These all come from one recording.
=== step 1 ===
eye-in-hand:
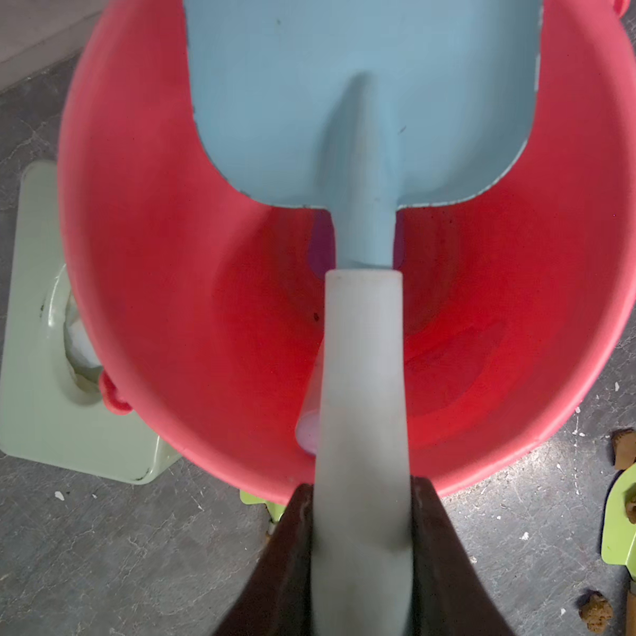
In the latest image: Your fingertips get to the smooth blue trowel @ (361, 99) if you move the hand 0.0 centimeters left, 9.0 centimeters up and 3.7 centimeters forward.
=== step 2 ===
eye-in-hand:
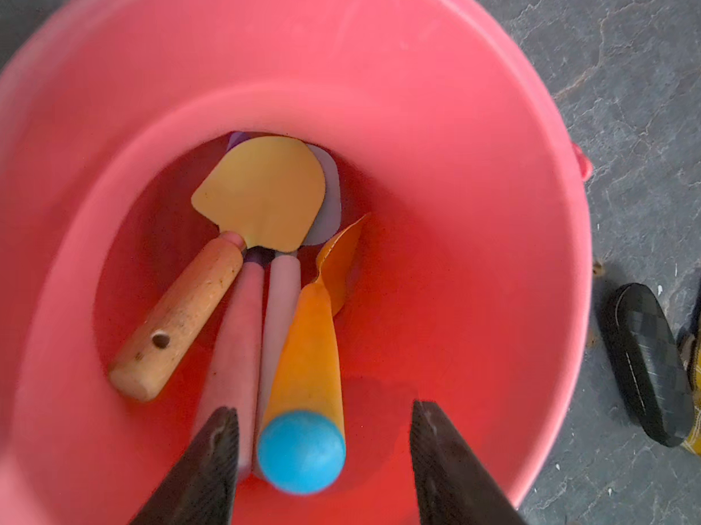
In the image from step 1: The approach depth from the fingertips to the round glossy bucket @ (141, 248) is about 7.9 centimeters.
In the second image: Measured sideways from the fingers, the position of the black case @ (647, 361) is 30.4 centimeters right.
